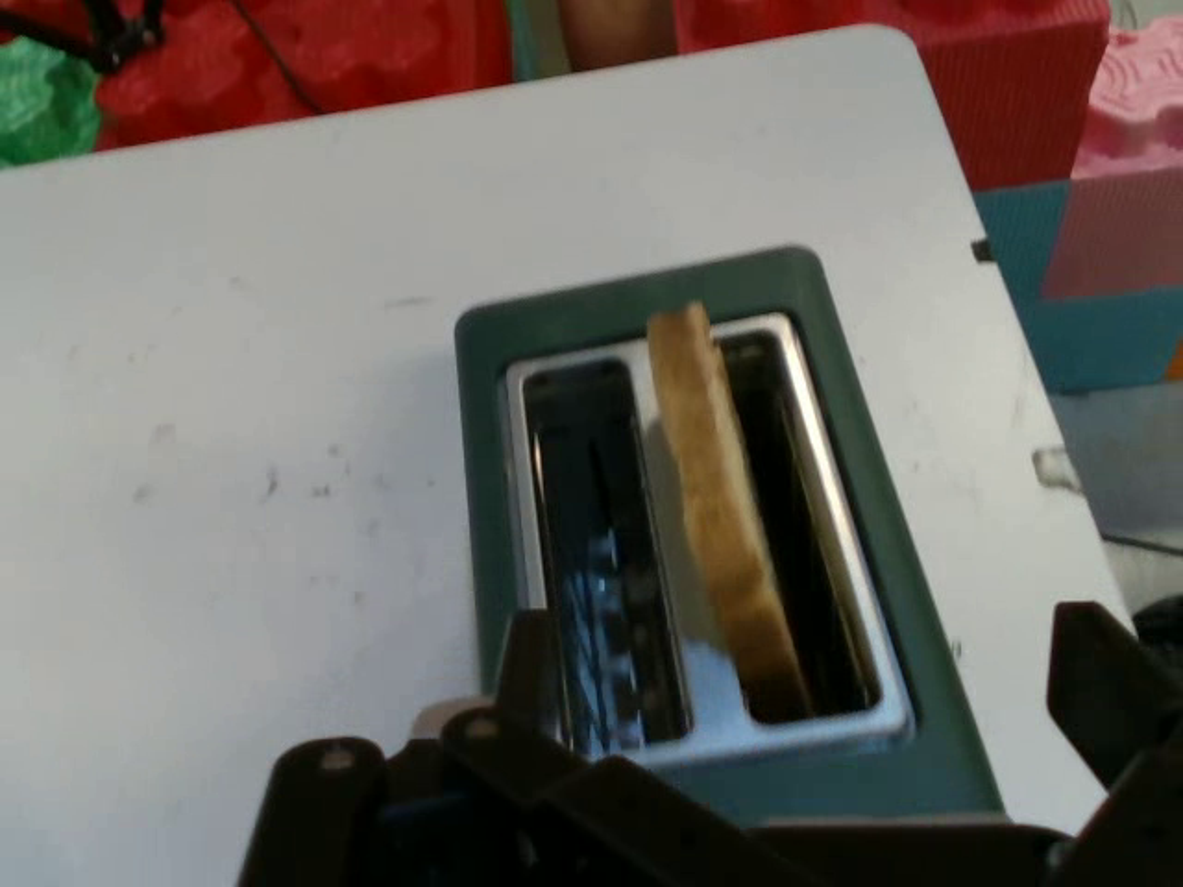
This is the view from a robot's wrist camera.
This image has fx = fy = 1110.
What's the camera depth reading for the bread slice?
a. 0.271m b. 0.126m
a
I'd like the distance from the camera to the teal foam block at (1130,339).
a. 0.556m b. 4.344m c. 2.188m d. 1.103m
d
